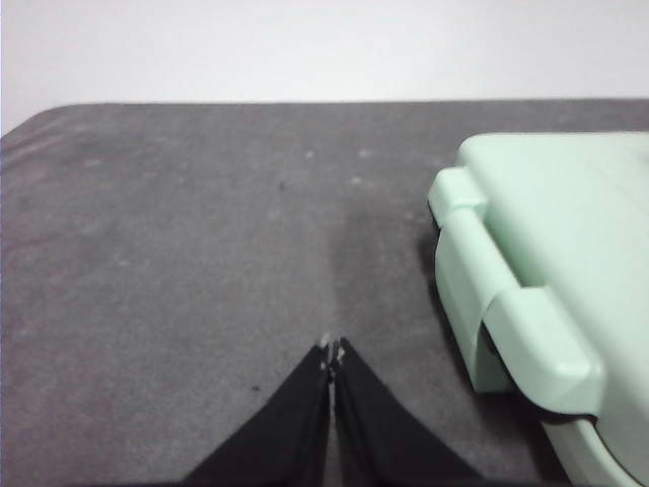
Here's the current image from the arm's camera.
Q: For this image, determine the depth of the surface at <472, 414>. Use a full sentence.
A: From where the picture was taken, the surface at <472, 414> is about 24.3 centimetres away.
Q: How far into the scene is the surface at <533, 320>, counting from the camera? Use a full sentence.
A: The distance from the camera to the surface at <533, 320> comes out to 19.0 centimetres.
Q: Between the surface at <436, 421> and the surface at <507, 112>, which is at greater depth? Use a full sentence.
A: Seen from the camera, of the surface at <436, 421> and the surface at <507, 112> the further one is the surface at <507, 112>.
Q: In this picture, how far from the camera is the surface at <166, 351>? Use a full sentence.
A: In this image, the depth of the surface at <166, 351> is roughly 27.8 centimetres.
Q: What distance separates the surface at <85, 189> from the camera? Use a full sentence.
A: The photo places the surface at <85, 189> at a depth of 44.8 centimetres.
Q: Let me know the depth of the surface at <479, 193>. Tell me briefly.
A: The depth of the surface at <479, 193> is 27.7 centimetres.
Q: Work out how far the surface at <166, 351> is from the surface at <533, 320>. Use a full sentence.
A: The surface at <533, 320> lies at a distance from the surface at <166, 351> of about 20.5 centimetres.
